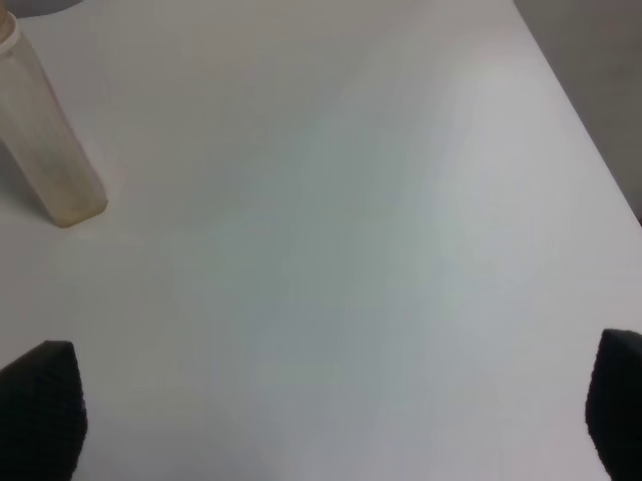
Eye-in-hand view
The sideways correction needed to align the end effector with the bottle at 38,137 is 20.6 cm to the left.
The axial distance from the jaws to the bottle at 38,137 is 33.9 cm.
